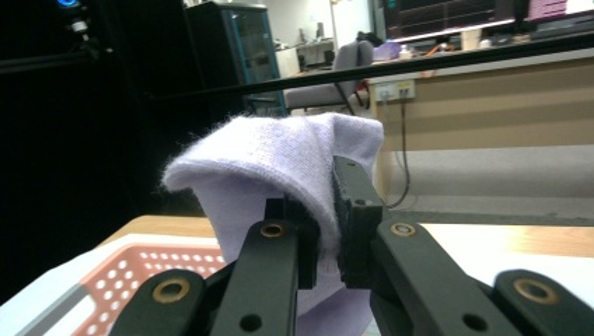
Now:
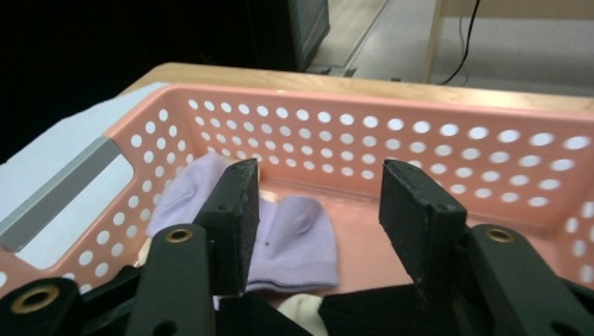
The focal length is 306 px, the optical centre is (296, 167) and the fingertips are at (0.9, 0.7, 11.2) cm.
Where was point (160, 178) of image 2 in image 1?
[115, 310]
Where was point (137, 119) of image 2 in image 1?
[103, 269]
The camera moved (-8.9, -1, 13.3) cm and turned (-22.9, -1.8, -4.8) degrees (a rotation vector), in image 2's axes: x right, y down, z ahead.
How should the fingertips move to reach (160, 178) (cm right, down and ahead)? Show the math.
In image 1: (115, 310)
Lens distortion: small, but the shift is too small to rely on once the turn is undone
Depth ≈ 23.3 cm
Right of the camera = (x − centre x) × depth / focal length = (160 − 296) × 23.3 / 306 = -10.4 cm
Down from the camera = (y − centre y) × depth / focal length = (178 − 167) × 23.3 / 306 = 0.8 cm
From the fingertips = (right, down, depth) − fingertips = (-10.4, 0.8, 23.3) − (0.9, 0.7, 11.2) = (-11.3, 0.1, 12.1) cm
Would closing now pinch that exact spot? no
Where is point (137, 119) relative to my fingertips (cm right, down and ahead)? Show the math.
In image 1: (103, 269)
Lens distortion: small, but the shift is too small to rely on once the turn is undone
Depth ≈ 21.1 cm
Right of the camera = (x − centre x) × depth / focal length = (137 − 296) × 21.1 / 306 = -11.0 cm
Down from the camera = (y − centre y) × depth / focal length = (119 − 167) × 21.1 / 306 = -3.3 cm
From the fingertips = (right, down, depth) − fingertips = (-11.0, -3.3, 21.1) − (0.9, 0.7, 11.2) = (-11.9, -4.0, 9.9) cm
Would closing now pinch that exact spot? no
